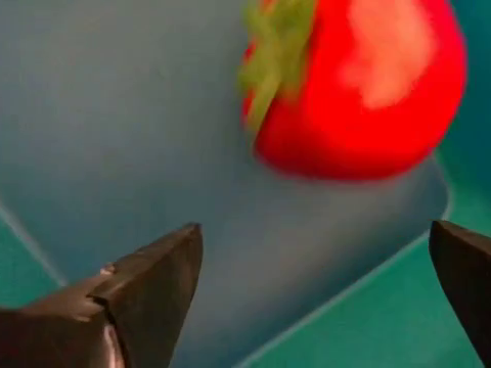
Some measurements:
- Which way is the blue bin at [106, 123] from the fingertips, left or right, and how far? [centimeters]
- left by 8.0 cm
